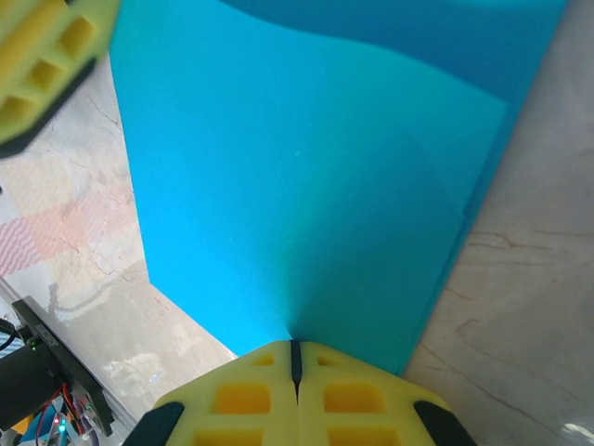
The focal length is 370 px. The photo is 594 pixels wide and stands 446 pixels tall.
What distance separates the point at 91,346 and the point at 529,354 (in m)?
0.288

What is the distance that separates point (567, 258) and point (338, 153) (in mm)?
36

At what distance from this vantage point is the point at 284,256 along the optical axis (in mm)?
82

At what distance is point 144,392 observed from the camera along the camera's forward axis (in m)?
0.220

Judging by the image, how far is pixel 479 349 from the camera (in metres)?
0.061

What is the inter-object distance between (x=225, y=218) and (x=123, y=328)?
137 millimetres

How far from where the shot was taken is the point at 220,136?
81mm

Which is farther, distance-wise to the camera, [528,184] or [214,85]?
[214,85]

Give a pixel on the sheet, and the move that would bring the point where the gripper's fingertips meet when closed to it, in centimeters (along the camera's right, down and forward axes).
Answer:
(306, 186), offset (0.1, -4.2, -2.3)

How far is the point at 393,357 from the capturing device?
7.3 centimetres

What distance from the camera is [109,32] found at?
0.295 ft

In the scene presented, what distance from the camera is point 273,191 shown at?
76 millimetres

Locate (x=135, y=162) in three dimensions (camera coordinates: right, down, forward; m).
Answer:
(-0.048, -0.019, 0.111)

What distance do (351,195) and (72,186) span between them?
0.141m

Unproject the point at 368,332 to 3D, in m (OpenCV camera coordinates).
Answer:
(0.016, 0.022, 0.074)

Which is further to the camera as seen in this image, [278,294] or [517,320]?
[278,294]

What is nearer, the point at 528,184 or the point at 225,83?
the point at 528,184

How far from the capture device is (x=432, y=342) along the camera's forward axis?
0.218 feet
